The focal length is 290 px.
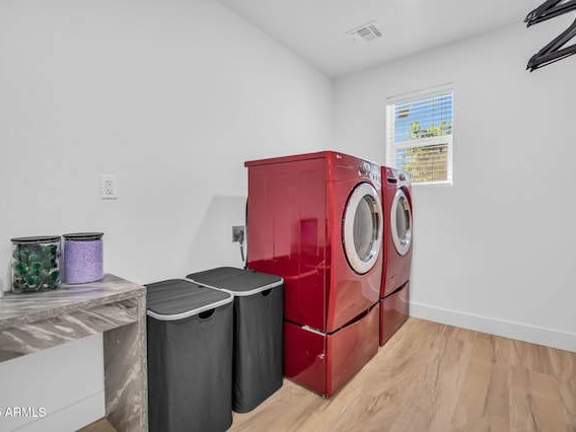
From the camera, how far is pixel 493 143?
234 cm

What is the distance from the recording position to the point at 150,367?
1.24 m

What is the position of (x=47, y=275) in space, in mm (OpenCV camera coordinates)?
(-949, 234, 1174)

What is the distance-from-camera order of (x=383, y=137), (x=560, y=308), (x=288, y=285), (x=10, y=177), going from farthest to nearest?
(x=383, y=137)
(x=560, y=308)
(x=288, y=285)
(x=10, y=177)

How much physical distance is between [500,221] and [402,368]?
144 cm

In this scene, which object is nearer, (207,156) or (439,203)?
(207,156)

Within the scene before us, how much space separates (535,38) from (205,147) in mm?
2629

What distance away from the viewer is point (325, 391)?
1598 millimetres

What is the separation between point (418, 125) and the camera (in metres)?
2.75

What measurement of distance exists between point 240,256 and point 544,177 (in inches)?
94.0

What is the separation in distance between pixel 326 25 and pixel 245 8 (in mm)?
644

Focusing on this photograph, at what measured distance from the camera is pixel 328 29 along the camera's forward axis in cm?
237

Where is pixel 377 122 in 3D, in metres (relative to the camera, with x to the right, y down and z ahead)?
(0.93, -0.97, 2.97)

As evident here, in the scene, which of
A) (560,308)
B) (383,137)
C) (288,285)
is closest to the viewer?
(288,285)

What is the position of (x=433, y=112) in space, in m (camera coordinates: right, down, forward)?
(1.37, -0.97, 2.67)

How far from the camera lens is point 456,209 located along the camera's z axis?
251 cm

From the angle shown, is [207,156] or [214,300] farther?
[207,156]

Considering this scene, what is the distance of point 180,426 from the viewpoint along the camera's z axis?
122cm

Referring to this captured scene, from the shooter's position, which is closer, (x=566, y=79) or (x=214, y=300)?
(x=214, y=300)

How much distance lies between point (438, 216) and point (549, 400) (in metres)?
1.46

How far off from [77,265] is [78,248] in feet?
0.23

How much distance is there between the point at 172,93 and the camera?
5.87ft

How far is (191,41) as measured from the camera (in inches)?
74.1
